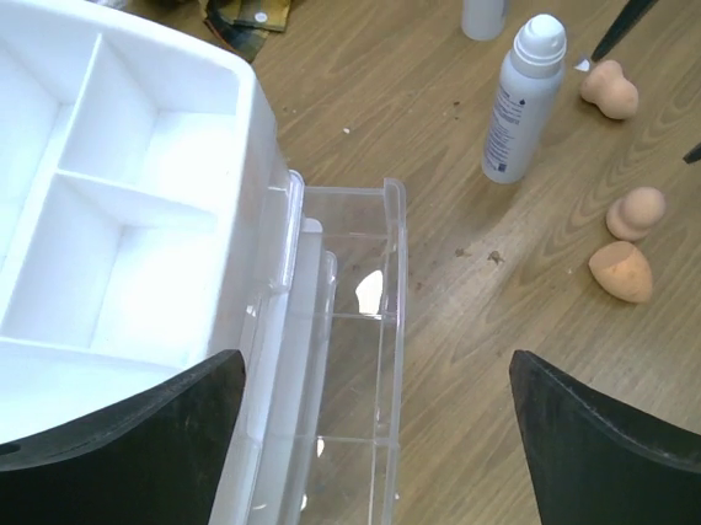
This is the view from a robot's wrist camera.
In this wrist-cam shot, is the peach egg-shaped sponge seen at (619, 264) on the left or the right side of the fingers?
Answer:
right
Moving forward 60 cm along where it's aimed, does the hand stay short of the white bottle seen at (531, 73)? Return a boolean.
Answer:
False
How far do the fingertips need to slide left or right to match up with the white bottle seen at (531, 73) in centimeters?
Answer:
9.5 right
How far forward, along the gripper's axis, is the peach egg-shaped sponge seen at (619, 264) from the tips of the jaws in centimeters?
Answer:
18.0
